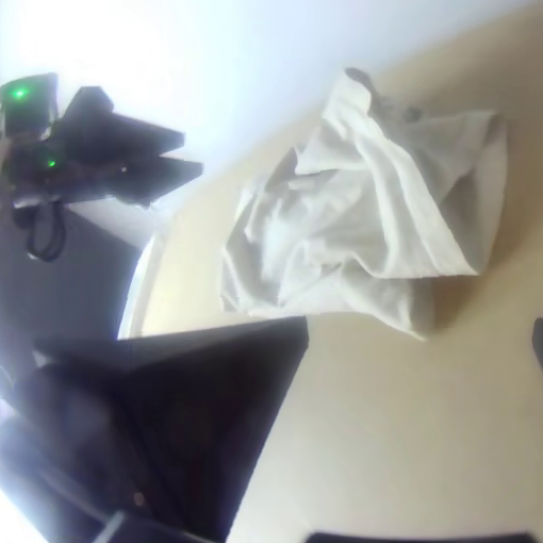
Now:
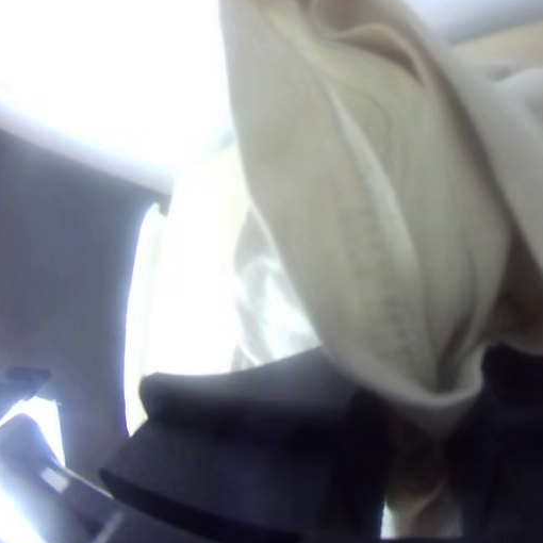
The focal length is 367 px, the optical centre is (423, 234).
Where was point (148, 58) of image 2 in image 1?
[168, 110]
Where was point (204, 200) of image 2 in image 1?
[204, 212]
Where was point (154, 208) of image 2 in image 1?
[157, 234]
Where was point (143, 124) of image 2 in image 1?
hidden
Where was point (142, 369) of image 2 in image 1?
hidden
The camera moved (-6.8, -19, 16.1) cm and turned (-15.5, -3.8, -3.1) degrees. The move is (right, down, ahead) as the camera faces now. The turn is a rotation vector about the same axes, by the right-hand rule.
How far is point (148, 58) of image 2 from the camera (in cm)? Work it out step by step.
Match in image 1: (168, 110)
Lens distortion: too large to triangulate
Depth ≈ 41.8 cm
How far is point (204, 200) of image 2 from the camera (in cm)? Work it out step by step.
Match in image 1: (204, 212)
Lens distortion: too large to triangulate
Depth ≈ 47.1 cm
